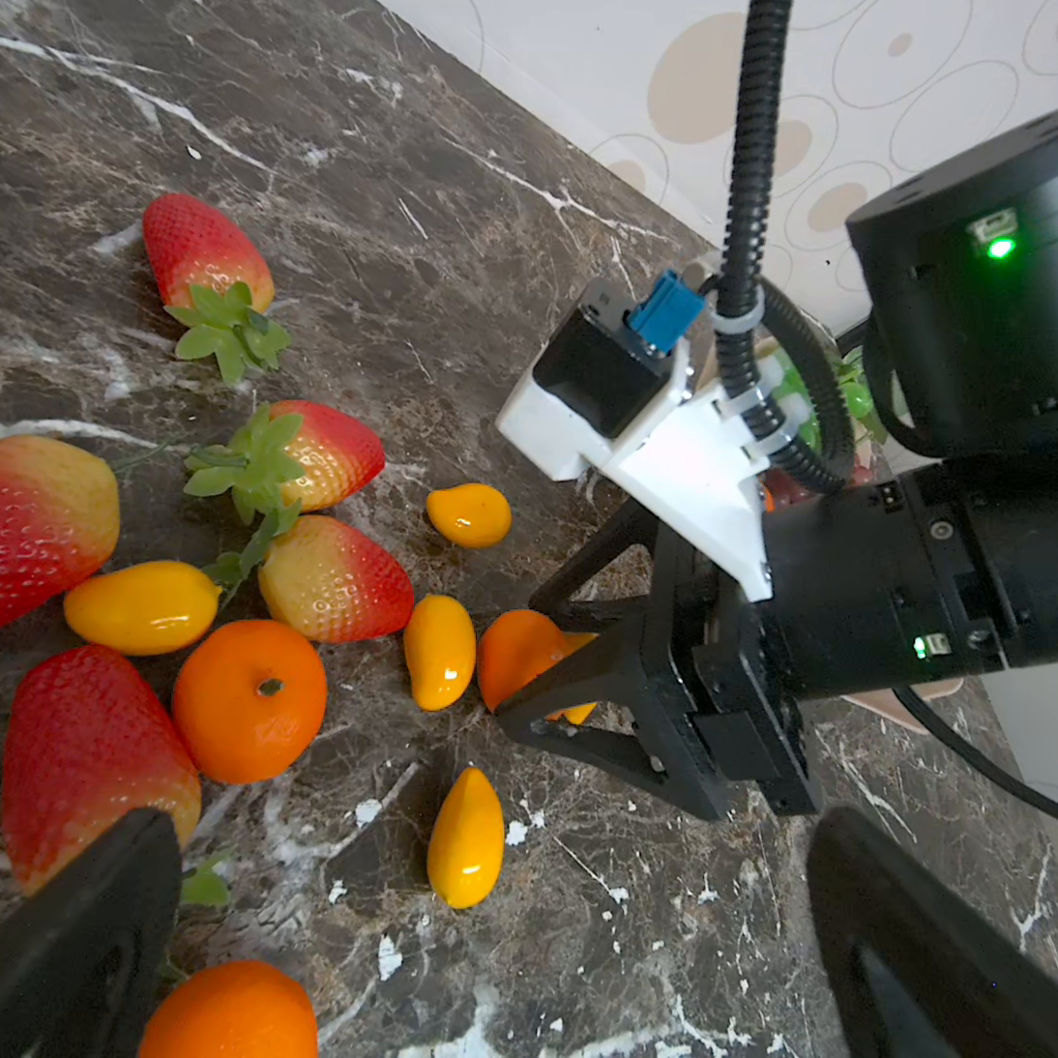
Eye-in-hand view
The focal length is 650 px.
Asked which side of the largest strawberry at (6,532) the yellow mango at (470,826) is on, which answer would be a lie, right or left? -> Left.
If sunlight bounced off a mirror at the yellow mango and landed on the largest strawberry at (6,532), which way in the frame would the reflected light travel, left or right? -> Left.
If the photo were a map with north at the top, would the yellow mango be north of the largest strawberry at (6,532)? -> No.
